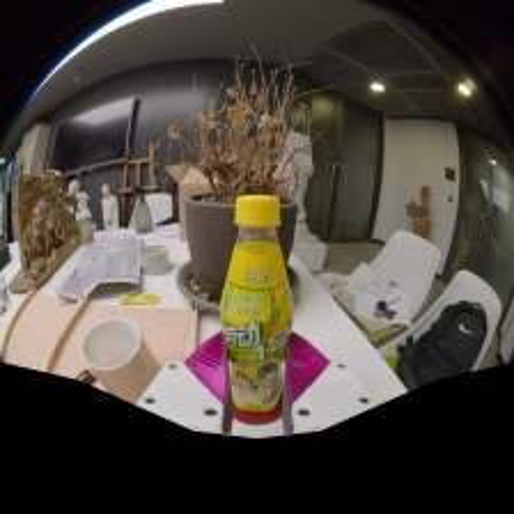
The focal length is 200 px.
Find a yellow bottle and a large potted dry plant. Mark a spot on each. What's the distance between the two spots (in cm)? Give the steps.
Yellow bottle: pixel (255, 301), depth: about 11.3 cm
Large potted dry plant: pixel (237, 145), depth: about 36.5 cm
Difference across the image: about 25.5 cm
Depth difference = 36.5 - 11.3 = 25.2 cm
Total distance = sqrt(difference across the image^2 + depth difference^2) = sqrt(25.5^2 + 25.2^2) = 35.9 cm
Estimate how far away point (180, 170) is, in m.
0.683
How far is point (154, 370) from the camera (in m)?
0.183
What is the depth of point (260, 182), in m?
0.345
